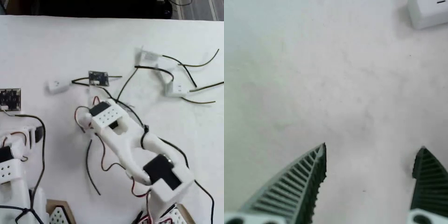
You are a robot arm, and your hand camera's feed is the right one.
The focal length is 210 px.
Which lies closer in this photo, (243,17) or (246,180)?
(246,180)

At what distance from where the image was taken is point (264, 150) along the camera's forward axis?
0.616 feet

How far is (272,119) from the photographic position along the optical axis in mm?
192

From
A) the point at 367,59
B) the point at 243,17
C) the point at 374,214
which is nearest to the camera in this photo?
the point at 374,214

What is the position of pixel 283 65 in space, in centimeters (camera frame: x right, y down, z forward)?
(-4.9, -4.3, 19.9)

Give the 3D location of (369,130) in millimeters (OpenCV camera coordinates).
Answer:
(28, 16, 177)

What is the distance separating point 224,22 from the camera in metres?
0.218

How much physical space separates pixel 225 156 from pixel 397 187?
15.1 cm

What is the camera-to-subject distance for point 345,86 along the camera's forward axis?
0.612 feet

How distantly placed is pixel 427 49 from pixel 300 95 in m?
0.118

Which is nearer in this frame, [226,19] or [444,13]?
[444,13]

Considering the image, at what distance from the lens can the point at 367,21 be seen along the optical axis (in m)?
0.194

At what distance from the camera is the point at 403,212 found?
0.533 feet

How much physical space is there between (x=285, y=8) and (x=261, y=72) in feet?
0.227

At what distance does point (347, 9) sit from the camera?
0.199 m

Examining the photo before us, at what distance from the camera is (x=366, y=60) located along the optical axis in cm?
18.8

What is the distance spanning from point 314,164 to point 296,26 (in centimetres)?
14.9

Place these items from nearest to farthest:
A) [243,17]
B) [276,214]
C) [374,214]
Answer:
[276,214], [374,214], [243,17]

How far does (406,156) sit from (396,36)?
10.5 cm

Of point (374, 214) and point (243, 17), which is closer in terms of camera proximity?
point (374, 214)

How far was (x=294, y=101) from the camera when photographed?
191 mm

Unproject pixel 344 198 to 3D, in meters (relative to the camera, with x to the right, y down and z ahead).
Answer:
(0.007, 0.070, 0.171)

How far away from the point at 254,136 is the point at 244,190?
0.151 ft
